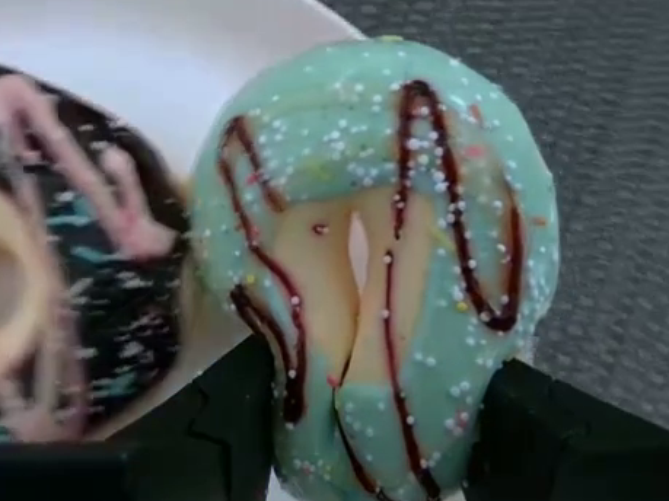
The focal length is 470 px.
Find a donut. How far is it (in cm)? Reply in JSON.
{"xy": [369, 134], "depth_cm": 7.5}
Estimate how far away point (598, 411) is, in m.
0.064
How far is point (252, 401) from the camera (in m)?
0.073
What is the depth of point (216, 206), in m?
0.084
